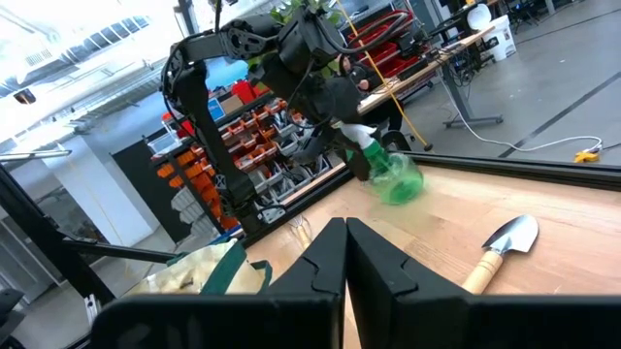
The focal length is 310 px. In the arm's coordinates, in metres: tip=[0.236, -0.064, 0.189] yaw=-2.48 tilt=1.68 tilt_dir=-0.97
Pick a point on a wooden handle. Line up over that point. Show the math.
Wooden handle: pixel (488, 266)
Spot straight below the gripper: below the picture
Error right in the picture ≈ 0.083 m
Error up in the picture ≈ 0.176 m
Picture right, in the arm's axes = (cos(yaw), sin(yaw)) = (cos(-2.48), sin(-2.48)) = (-0.789, -0.614)
Picture up, in the arm's axes = (-sin(yaw), cos(yaw)) = (0.614, -0.789)
Move = error right × picture right + error up × picture up = 0.083 × (-0.789, -0.614) + 0.176 × (0.614, -0.789) = (0.043, -0.190) m
Goal = tip + move = (0.236, -0.064) + (0.043, -0.190) = (0.279, -0.254) m
Length of the move = √(0.043² + (-0.190)²) = 0.195 m
Lined up already (within 0.02 m)? 0.195 ≥ 0.02, so no
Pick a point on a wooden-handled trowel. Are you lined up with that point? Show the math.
Wooden-handled trowel: pixel (514, 237)
Spot straight below the gripper: below the picture
Error right in the picture ≈ 0.128 m
Error up in the picture ≈ 0.205 m
Picture right, in the arm's axes = (cos(yaw), sin(yaw)) = (cos(-2.48), sin(-2.48)) = (-0.789, -0.614)
Picture up, in the arm's axes = (-sin(yaw), cos(yaw)) = (0.614, -0.789)
Move = error right × picture right + error up × picture up = 0.128 × (-0.789, -0.614) + 0.205 × (0.614, -0.789) = (0.025, -0.240) m
Goal = tip + move = (0.236, -0.064) + (0.025, -0.240) = (0.261, -0.304) m
Length of the move = √(0.025² + (-0.240)²) = 0.241 m
Lined up (within 0.02 m)? 0.241 ≥ 0.02, so no
